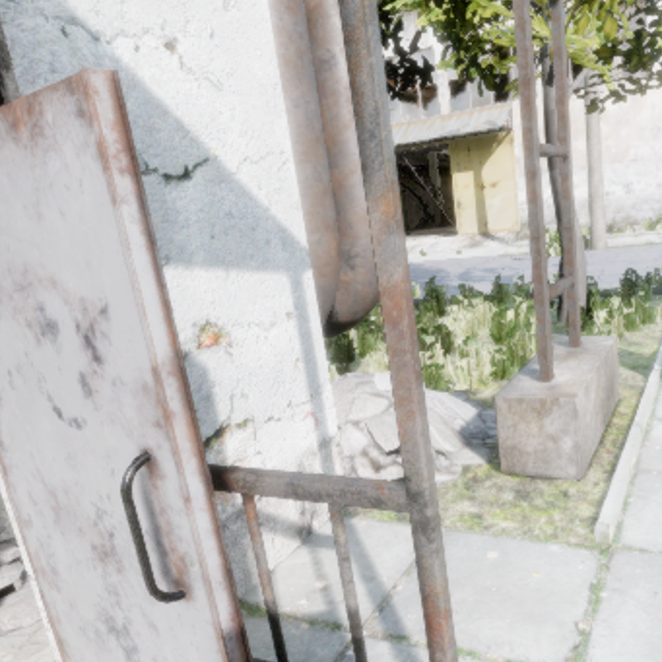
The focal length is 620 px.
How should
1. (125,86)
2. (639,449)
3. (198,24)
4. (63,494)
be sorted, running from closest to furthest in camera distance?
(63,494) → (125,86) → (198,24) → (639,449)

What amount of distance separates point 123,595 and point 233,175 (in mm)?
2203

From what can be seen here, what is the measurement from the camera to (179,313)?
124 inches

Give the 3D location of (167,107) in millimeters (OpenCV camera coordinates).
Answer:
(-726, -1026, 3141)

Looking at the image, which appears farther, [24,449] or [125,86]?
[125,86]

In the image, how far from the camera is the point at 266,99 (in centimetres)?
373

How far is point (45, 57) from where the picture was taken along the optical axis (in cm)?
266

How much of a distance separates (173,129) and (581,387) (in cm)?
288

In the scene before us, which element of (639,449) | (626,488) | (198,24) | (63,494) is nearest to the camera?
(63,494)

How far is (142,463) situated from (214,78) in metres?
2.37

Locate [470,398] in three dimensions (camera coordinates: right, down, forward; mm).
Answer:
(1418, 687, 6043)

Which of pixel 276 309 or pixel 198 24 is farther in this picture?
pixel 276 309

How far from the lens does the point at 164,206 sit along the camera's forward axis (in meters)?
3.09

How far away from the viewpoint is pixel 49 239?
1.74 meters

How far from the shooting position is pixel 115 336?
1.64 metres

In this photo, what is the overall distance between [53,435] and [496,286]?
10.1 metres

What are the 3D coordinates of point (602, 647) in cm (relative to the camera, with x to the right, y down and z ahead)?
(117, 136, 243)

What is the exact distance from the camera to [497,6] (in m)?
7.36

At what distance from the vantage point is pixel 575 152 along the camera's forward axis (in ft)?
77.2

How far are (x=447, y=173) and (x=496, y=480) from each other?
47140mm

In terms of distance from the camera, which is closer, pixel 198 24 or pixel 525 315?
pixel 198 24

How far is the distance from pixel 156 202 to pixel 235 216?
1.70ft

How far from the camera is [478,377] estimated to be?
6.31m
